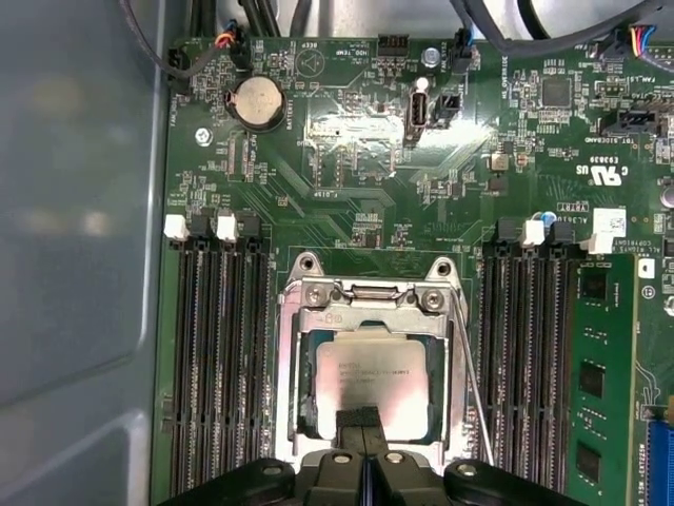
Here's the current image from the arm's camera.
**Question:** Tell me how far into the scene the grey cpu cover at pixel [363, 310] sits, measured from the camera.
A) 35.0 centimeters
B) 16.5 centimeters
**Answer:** B)

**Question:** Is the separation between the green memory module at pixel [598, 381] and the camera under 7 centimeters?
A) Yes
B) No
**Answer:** B)

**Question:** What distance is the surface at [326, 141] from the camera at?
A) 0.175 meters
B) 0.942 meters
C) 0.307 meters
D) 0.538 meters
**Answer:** A)

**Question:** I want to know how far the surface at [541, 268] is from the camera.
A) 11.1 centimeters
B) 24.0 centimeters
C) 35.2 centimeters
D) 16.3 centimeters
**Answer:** D)

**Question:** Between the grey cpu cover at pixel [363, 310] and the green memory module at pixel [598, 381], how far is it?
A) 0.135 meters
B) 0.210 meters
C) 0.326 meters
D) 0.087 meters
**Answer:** D)

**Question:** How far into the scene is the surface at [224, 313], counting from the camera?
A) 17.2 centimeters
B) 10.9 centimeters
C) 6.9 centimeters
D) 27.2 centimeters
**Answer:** A)

